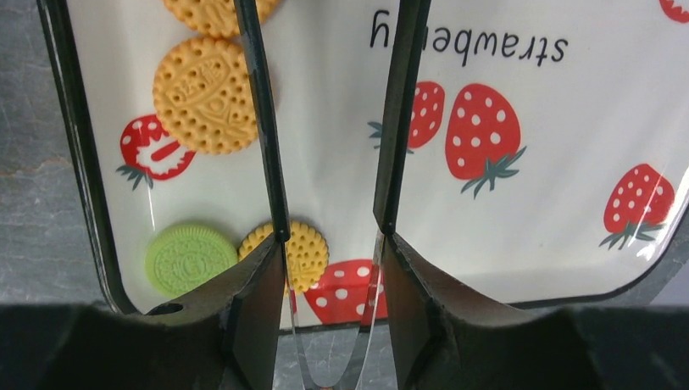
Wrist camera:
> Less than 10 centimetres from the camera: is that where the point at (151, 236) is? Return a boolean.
false
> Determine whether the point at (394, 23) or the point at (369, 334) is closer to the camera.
the point at (394, 23)
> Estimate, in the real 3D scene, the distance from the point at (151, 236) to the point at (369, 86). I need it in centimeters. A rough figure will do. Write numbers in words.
thirteen centimetres
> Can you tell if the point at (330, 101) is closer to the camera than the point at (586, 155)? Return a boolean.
true
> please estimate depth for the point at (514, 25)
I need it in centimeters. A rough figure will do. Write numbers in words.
eighteen centimetres
